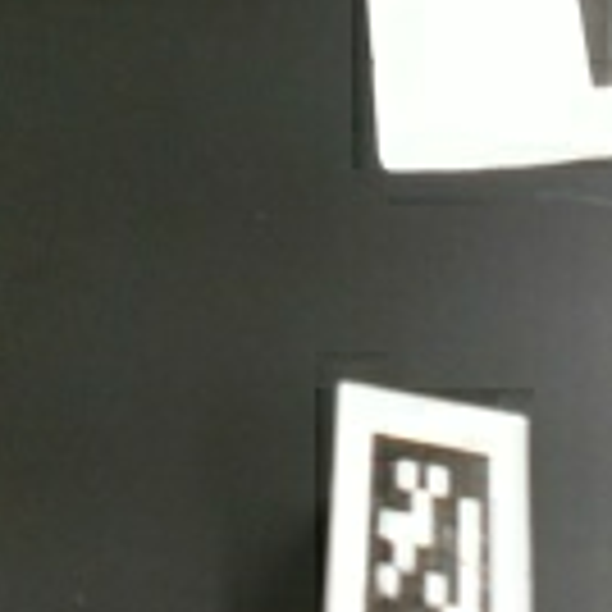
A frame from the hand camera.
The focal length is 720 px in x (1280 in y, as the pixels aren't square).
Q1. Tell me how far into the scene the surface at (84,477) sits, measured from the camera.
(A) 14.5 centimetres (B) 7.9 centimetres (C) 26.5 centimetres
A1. (A)

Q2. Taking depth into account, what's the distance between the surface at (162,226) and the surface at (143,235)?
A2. 0.4 centimetres

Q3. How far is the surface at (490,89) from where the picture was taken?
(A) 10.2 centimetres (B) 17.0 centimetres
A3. (B)

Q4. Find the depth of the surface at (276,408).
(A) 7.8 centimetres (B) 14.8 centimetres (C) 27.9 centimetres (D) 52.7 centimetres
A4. (B)

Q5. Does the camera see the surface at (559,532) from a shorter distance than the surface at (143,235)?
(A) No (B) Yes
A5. (B)

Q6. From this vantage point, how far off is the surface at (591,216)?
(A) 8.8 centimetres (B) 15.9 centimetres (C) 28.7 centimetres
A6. (B)

